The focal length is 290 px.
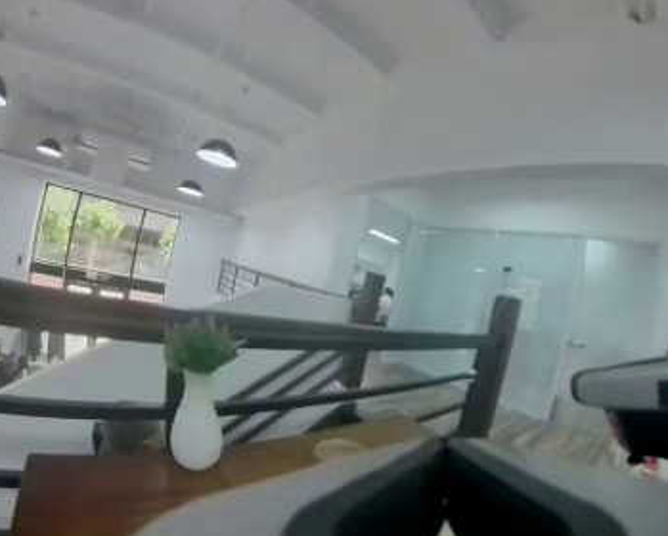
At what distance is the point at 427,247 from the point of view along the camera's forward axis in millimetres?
4802

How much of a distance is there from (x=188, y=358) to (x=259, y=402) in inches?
12.92

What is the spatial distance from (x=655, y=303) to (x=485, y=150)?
106.05 inches

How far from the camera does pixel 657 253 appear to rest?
194.6 centimetres

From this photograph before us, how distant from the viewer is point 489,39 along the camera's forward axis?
84.61 inches

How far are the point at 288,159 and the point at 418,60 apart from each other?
293.7 centimetres

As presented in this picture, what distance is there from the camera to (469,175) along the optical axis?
208.5 centimetres

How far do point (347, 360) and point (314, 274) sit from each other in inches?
63.23

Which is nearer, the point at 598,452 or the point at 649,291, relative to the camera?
the point at 598,452

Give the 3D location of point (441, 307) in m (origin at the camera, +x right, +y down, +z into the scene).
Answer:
(1.659, 0.615, 4.304)

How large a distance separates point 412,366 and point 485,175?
11.329 feet

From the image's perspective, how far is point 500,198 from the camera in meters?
3.82

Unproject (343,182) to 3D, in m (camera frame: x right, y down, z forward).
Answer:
(0.086, -1.013, 3.480)

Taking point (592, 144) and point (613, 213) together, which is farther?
point (613, 213)

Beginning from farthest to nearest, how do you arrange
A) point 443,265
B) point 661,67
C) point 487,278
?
point 443,265
point 487,278
point 661,67

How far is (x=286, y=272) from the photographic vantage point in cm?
480.3

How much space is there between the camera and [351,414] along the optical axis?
2431mm

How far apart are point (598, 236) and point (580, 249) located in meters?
0.28

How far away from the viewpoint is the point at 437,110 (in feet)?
8.10

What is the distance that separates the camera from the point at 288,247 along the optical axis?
4942mm

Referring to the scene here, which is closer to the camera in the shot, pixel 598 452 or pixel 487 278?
pixel 598 452

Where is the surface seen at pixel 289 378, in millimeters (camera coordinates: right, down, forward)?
(-411, 932, 2479)

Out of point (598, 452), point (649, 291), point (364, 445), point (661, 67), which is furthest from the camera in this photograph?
point (649, 291)
